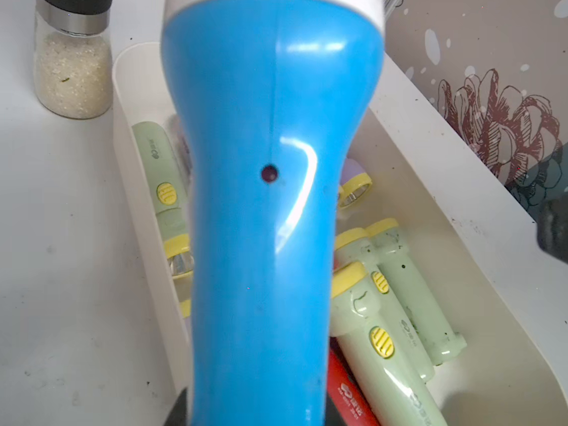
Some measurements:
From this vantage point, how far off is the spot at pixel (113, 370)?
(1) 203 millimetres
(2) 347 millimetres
1
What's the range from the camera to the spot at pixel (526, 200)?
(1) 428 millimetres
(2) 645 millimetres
2
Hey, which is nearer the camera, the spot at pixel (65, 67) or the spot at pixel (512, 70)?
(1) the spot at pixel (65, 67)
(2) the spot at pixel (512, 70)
1
